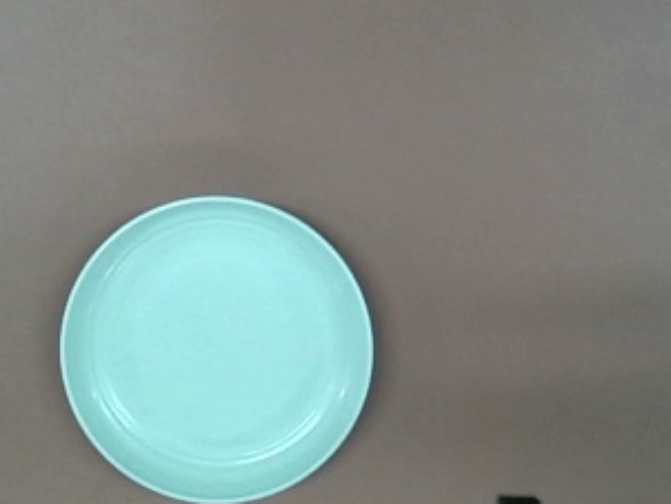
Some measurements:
For the pale mint-green round plate, the width is 0.198 meters.
